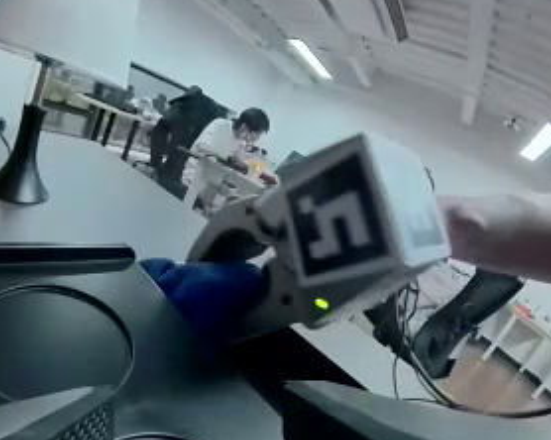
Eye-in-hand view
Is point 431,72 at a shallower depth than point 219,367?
Nope
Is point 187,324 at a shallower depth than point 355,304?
Nope
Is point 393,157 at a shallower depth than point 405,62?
Yep
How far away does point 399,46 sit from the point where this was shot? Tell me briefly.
It's roughly 3418 millimeters from the lens.
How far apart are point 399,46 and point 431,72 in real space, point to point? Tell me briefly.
That's roughly 558 millimeters.
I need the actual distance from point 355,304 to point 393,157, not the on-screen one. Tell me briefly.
It comes to 76 millimeters.
